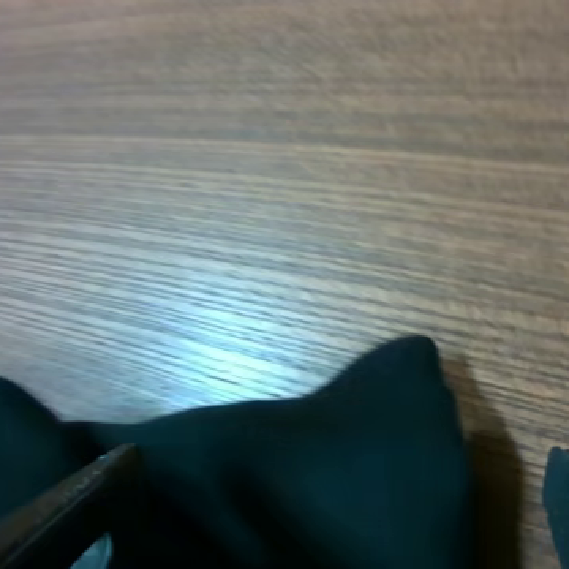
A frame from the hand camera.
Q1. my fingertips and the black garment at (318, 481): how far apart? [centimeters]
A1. 1.5

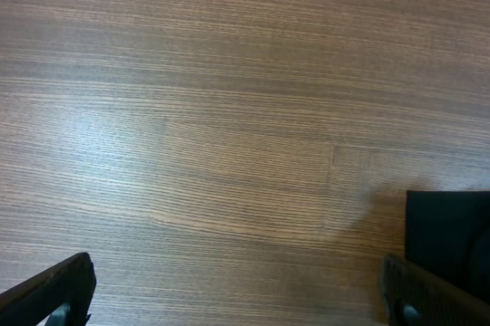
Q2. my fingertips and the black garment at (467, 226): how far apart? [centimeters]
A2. 28.2

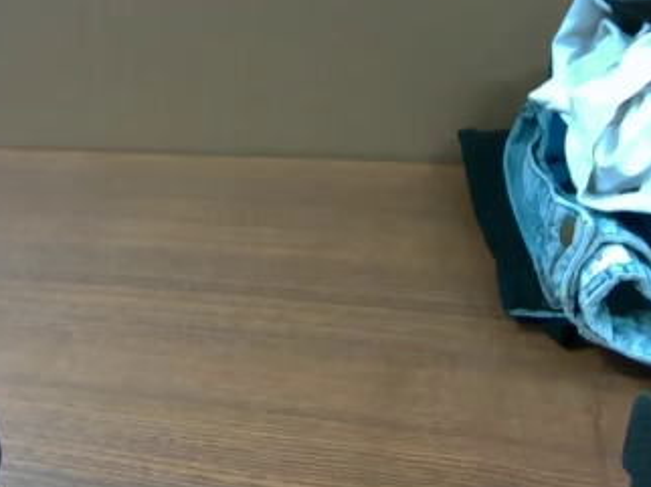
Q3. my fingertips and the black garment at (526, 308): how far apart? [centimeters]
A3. 32.8

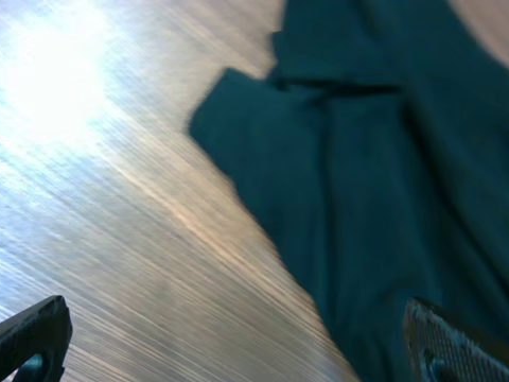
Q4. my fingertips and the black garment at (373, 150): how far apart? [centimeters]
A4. 20.3

